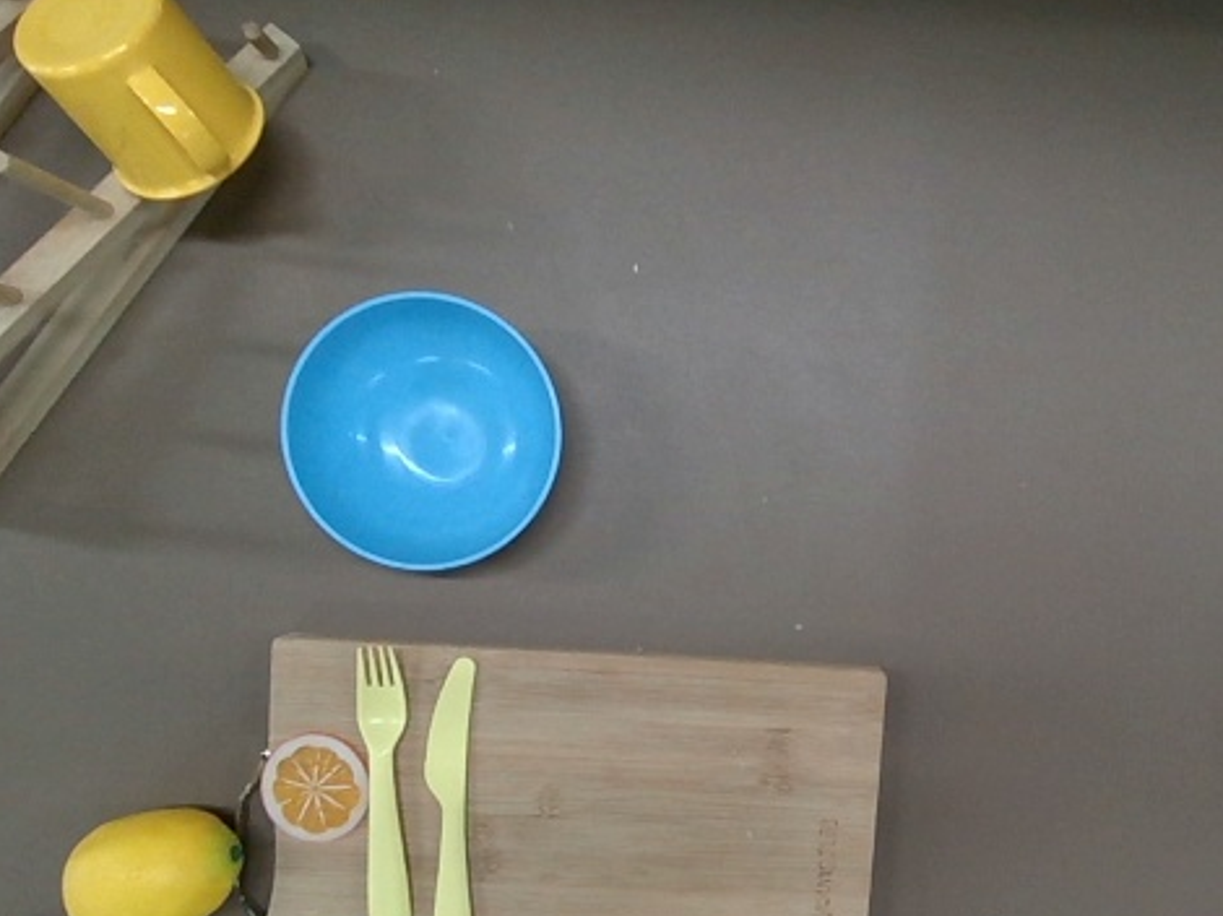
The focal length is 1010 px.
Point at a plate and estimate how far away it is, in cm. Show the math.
Pixel: (422, 425)
Edge pixels: (421, 292), (421, 571)
Apparent size = 571 - 292 = 279 px
True size: about 13.6 cm
Depth = focal length * true size / apparent size = 1010 * 13.6 / 279 = 49.2 cm
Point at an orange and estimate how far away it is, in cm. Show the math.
Pixel: (313, 787)
Edge pixels: (261, 787), (368, 787)
Apparent size = 368 - 261 = 107 px
True size: about 5.7 cm
Depth = focal length * true size / apparent size = 1010 * 5.7 / 107 = 53.8 cm
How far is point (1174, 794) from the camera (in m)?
0.58
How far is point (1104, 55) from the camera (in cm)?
54.7
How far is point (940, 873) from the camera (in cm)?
57.4
